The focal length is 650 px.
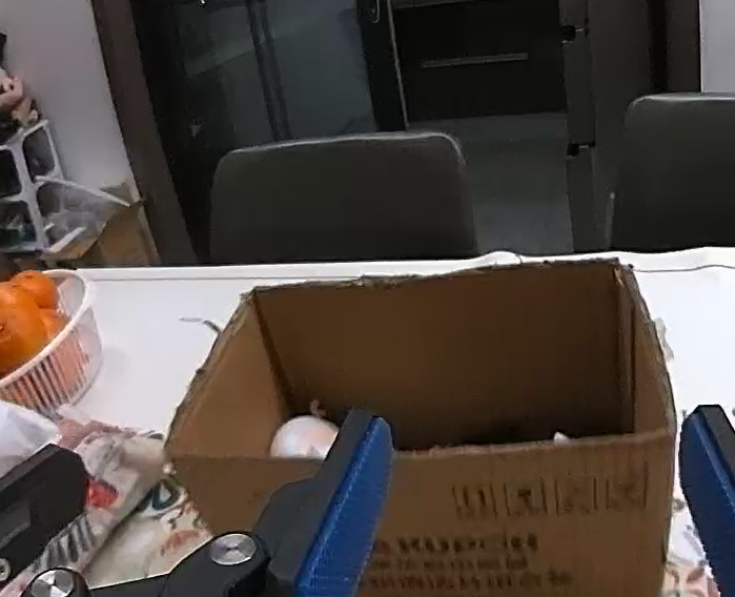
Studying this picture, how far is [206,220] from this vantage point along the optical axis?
1.979 metres

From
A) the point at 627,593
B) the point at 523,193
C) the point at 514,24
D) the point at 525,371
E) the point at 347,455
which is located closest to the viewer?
the point at 347,455

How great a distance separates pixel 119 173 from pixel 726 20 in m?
1.673

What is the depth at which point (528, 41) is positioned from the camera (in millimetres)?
2988

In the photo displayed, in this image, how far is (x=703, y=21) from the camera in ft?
3.696

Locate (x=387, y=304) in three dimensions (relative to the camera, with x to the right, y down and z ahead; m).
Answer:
(0.012, 0.003, 0.386)

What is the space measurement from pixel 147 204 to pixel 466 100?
1.964 meters

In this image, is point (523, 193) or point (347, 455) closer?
point (347, 455)

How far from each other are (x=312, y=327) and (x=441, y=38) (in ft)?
10.048

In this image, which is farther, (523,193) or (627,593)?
(523,193)

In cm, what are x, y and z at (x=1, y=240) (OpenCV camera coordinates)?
(-120.5, -15.9, 185.6)

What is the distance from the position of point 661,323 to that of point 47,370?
1.857 ft

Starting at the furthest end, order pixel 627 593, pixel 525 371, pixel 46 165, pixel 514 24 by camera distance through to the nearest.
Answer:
pixel 514 24, pixel 46 165, pixel 525 371, pixel 627 593

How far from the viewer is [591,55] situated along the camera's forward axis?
146.5 cm

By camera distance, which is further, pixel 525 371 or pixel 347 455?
pixel 525 371

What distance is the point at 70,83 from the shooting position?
5.664ft

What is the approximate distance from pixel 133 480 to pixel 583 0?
4.793ft

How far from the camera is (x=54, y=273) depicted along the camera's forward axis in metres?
0.723

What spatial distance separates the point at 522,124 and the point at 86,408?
2978 mm

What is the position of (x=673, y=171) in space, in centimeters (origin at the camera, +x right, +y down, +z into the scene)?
(37.7, -15.8, 73.1)

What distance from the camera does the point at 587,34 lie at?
4.731 ft

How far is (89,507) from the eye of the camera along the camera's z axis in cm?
42.2

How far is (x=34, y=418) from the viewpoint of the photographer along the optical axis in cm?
44.4
